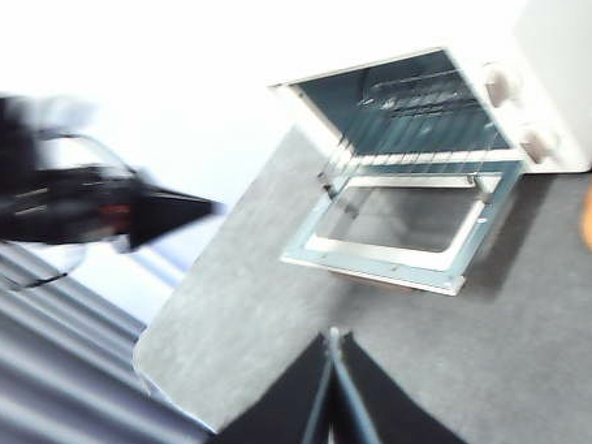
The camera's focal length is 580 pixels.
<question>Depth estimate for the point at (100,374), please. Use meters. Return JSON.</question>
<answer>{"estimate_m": 1.609}</answer>
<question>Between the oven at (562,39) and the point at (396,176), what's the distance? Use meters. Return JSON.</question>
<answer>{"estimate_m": 0.259}</answer>
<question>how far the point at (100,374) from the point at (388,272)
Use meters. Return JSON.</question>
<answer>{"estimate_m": 1.237}</answer>
